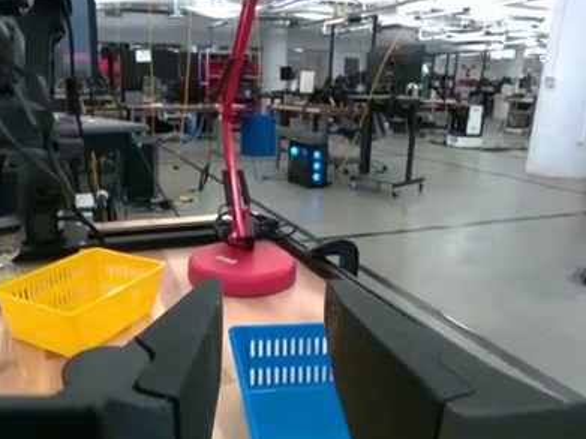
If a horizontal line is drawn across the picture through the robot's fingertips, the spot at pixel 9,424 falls below it.
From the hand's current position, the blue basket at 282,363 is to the right.
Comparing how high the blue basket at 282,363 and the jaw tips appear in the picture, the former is lower.
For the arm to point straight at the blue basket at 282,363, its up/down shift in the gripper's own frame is 20.8cm down.
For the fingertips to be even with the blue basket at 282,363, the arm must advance 25.3cm.
